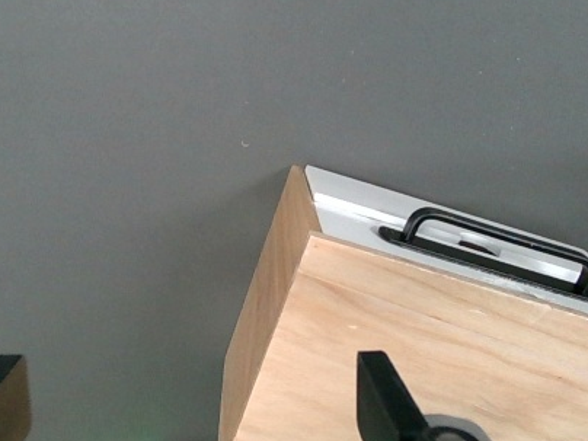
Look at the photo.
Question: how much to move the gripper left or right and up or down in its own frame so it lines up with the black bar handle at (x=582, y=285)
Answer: Right 30.6 centimetres, down 5.6 centimetres.

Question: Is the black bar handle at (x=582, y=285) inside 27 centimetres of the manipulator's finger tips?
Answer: No.

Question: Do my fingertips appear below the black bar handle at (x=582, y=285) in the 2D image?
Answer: Yes.

